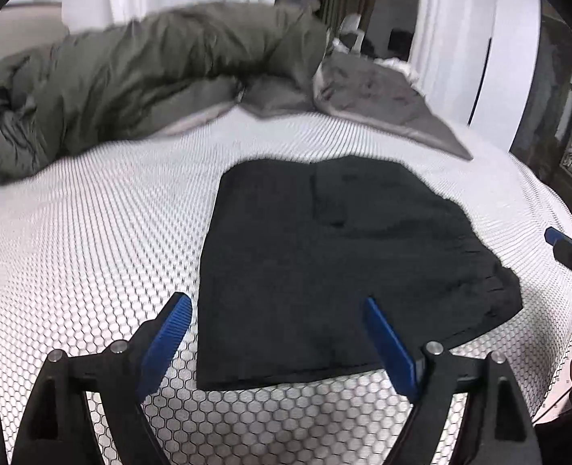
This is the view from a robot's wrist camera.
Query: the depth at the point at (139, 276)? [cm]
Result: About 20.0 centimetres from the camera.
Query: Is the point at (152, 182) in front of the point at (440, 102), as seen from the camera? True or false?
Result: True
Query: closer to camera: the point at (195, 391) or the point at (154, 107)?
Result: The point at (195, 391) is in front.
Query: Is the point at (247, 29) more remote from the camera than the point at (102, 121)? True or false?
Result: True
Query: Let me check the distance from the point at (152, 182) to the point at (154, 107). [cm]
Result: Estimated: 24.2 centimetres.
